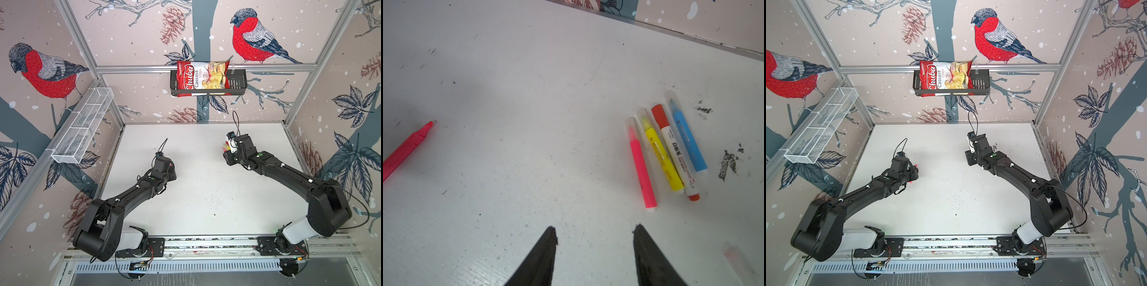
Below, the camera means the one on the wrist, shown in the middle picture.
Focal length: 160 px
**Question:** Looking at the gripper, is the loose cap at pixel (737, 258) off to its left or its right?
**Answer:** Right

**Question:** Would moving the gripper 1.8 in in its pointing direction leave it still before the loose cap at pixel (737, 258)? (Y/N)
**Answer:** Y

